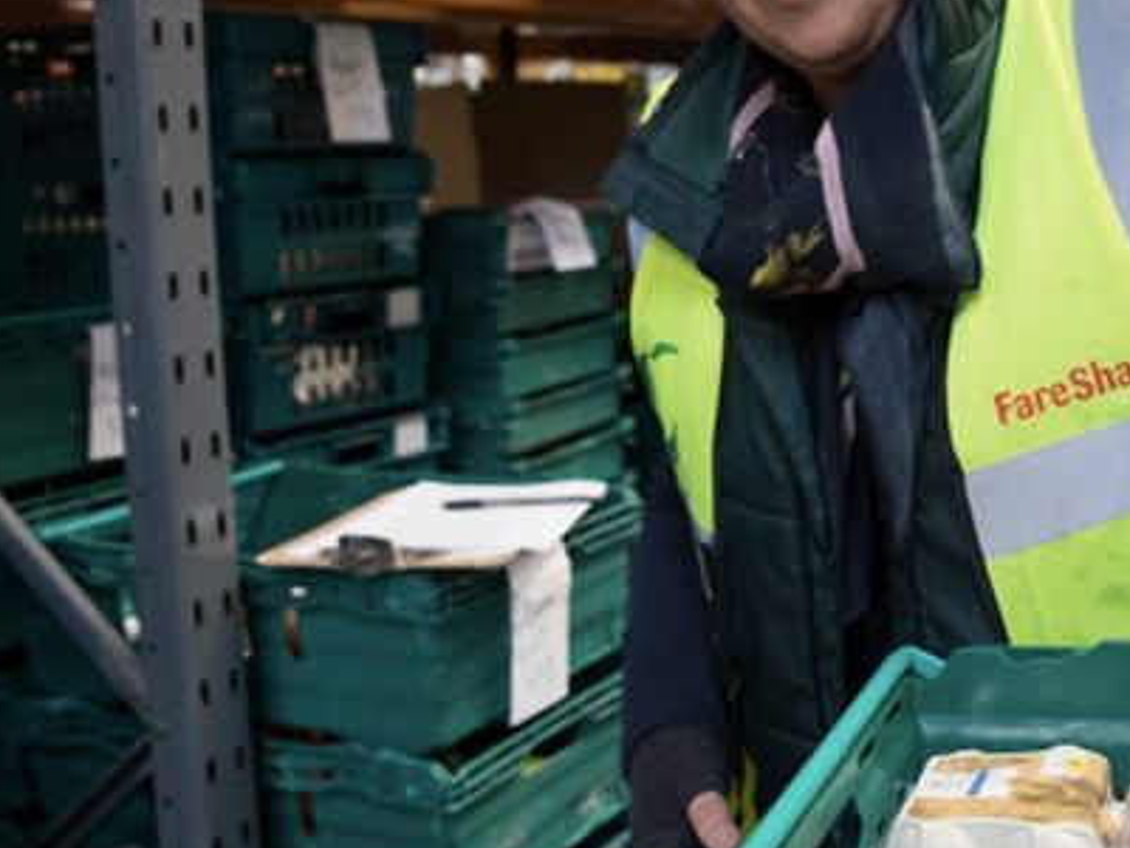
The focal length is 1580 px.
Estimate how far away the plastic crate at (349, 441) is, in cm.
305.9
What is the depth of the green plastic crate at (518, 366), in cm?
326.8
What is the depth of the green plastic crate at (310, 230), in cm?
288.5
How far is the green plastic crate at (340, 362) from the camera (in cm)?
290.8
